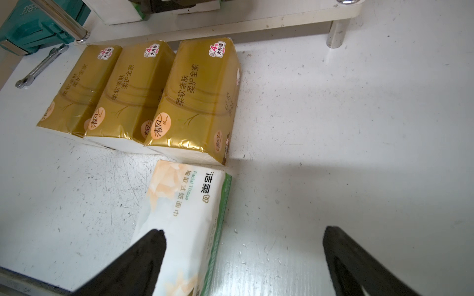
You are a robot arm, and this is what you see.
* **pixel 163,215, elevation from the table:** 2 inches.
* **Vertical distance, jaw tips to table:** 5 inches.
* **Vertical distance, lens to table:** 9 inches.
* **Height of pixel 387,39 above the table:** 0 inches.
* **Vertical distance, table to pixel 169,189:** 2 inches.
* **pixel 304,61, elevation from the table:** 0 inches.
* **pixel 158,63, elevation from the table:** 3 inches.
